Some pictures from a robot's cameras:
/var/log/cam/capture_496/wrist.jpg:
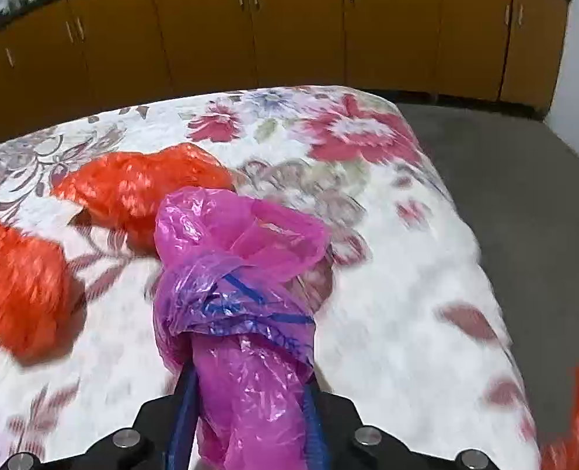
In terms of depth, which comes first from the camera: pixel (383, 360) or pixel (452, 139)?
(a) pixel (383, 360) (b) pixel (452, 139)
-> (a)
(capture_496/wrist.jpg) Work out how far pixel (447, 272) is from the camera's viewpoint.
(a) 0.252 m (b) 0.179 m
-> (b)
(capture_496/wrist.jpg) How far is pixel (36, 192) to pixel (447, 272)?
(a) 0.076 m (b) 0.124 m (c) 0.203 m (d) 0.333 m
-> (d)
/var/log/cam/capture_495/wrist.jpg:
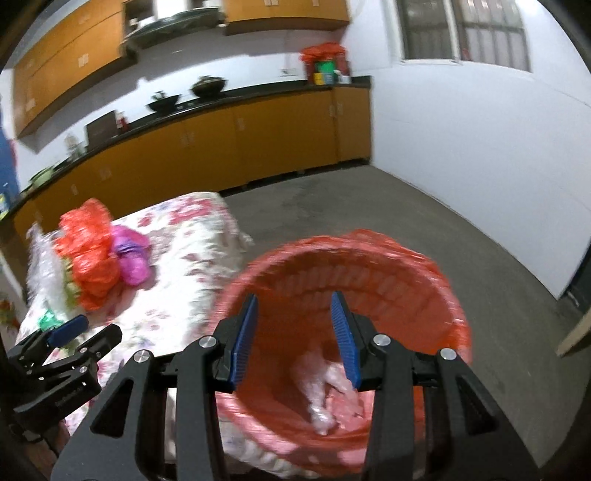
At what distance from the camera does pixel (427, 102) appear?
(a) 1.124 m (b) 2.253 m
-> (a)
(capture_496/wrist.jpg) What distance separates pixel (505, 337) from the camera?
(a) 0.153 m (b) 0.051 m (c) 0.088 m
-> (a)
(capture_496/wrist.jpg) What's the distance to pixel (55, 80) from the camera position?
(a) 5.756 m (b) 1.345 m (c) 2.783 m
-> (b)
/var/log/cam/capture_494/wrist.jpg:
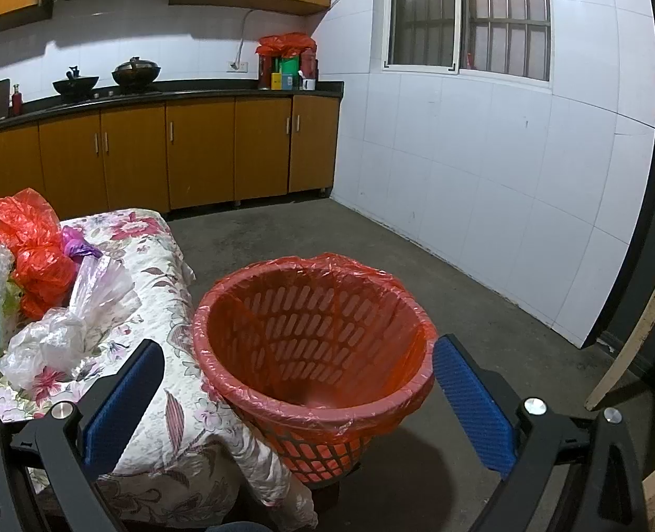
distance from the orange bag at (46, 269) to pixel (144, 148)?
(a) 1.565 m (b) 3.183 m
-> (a)
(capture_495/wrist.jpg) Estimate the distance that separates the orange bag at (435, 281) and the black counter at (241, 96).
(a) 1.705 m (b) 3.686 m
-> (a)
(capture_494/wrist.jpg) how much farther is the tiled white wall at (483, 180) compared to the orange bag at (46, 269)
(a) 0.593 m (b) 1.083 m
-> (b)
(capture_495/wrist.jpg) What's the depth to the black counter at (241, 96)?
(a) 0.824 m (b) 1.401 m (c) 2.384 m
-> (b)
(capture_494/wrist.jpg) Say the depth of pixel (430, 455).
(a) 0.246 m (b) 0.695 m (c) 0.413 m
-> (b)
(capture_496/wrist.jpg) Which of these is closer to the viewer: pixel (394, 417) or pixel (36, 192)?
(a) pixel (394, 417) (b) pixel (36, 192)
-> (a)
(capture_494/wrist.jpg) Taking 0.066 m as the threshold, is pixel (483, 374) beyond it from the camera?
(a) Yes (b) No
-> (a)
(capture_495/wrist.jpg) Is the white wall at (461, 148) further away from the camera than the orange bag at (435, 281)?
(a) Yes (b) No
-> (a)
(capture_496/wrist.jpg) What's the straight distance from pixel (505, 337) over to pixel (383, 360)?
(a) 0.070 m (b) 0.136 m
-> (a)
